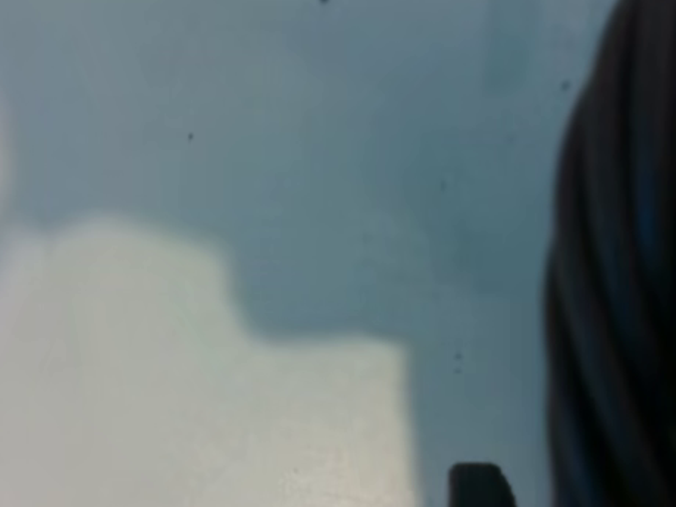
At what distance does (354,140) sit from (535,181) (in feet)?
0.10

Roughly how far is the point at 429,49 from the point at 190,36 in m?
0.04

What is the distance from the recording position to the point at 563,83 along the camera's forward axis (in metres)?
0.12

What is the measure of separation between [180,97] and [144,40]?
0.01 meters

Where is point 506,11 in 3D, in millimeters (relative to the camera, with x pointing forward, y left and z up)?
(121, -27, 38)

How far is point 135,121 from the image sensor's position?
124mm

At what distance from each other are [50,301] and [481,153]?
76 mm

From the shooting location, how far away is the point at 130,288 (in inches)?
5.09

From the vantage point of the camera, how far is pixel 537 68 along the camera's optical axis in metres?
0.12

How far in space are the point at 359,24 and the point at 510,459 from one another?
0.261 ft

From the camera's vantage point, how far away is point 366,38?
0.12 meters

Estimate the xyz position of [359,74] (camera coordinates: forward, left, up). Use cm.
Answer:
(12.2, -0.3, 2.9)

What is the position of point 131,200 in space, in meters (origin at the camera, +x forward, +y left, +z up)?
(0.126, 0.034, 0.009)

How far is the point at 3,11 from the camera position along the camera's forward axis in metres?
0.12

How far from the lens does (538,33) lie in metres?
0.12

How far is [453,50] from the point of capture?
0.12 meters

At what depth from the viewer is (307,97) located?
123 mm
